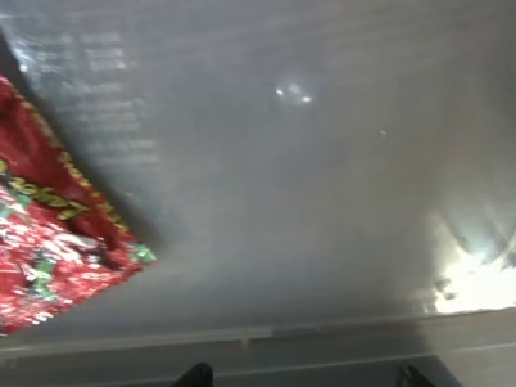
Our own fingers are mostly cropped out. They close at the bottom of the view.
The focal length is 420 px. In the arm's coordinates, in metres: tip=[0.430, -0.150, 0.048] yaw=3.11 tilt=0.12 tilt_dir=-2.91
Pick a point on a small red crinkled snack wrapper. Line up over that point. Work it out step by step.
Small red crinkled snack wrapper: at (7, 219)
Where the gripper would land: (287, 273)
Error right in the picture ≈ -0.081 m
Error up in the picture ≈ 0.025 m
Picture right, in the arm's axes = (cos(yaw), sin(yaw)) = (cos(3.11), sin(3.11)) = (-1.000, 0.032)
Picture up, in the arm's axes = (-sin(yaw), cos(yaw)) = (-0.032, -1.000)
Move = error right * picture right + error up * picture up = -0.081 * (-1.000, 0.032) + 0.025 * (-0.032, -1.000) = (0.080, -0.028) m
Target = tip + move = (0.430, -0.150) + (0.080, -0.028) = (0.510, -0.178) m
Distance to move = sqrt(0.080^2 + (-0.028)^2) = 0.085 m
Lined up before the move (within 0.02 m)? 0.085 >= 0.02, so no
